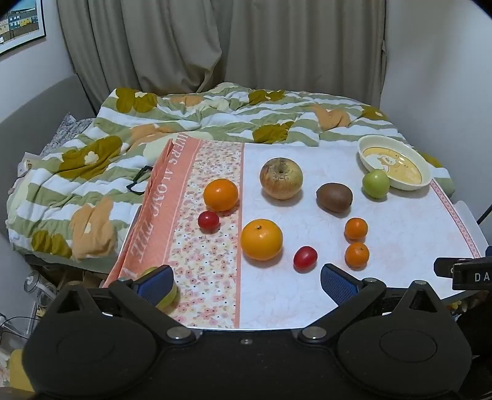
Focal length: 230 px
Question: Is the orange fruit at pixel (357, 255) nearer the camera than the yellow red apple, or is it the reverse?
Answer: Looks like the orange fruit.

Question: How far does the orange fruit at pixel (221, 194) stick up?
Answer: I'd say 4.2 centimeters.

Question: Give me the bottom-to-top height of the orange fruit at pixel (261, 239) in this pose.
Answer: I'd say 4.6 centimeters.

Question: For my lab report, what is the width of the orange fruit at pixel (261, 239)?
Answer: Around 5.6 centimeters across.

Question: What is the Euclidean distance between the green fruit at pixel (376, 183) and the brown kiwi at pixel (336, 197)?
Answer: They're about 9.7 centimeters apart.

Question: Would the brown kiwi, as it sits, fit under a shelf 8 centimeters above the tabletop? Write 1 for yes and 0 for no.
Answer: 1

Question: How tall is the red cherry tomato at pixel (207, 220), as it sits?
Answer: I'd say 2.4 centimeters.

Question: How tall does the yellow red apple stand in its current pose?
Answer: Its top is 6.0 centimeters up.

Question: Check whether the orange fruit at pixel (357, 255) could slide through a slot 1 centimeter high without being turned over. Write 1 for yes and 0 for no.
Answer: 0

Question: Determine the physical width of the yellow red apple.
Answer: roughly 7.1 centimeters

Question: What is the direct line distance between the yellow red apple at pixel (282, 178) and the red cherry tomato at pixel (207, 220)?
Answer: Close to 13.5 centimeters.

